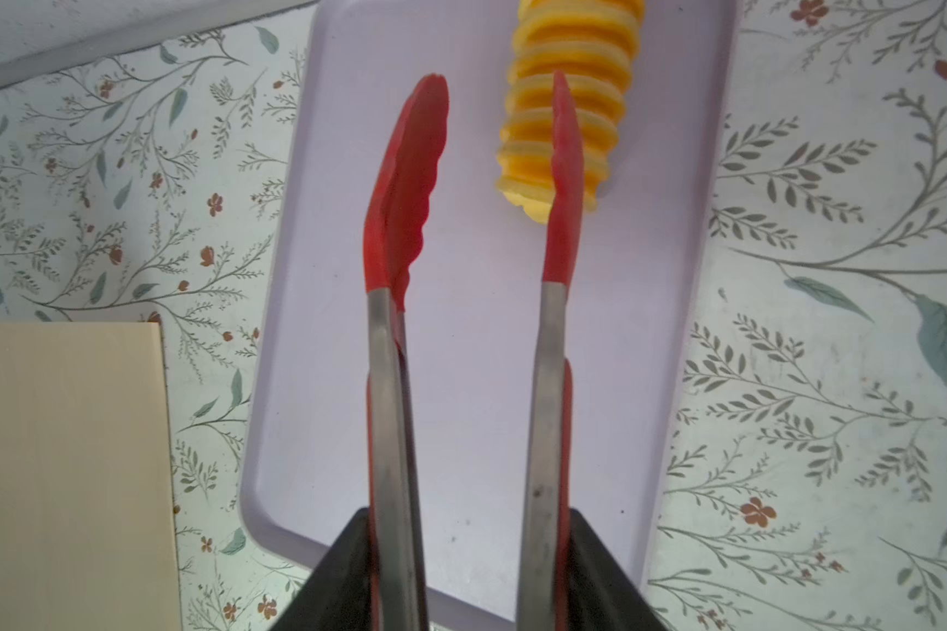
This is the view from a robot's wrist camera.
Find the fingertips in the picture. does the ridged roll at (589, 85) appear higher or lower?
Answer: Higher
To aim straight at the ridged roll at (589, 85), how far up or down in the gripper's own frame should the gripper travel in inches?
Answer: Up by 4.0 inches
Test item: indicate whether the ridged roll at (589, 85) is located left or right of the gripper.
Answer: Right
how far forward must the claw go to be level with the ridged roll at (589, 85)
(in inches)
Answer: 5.7 inches
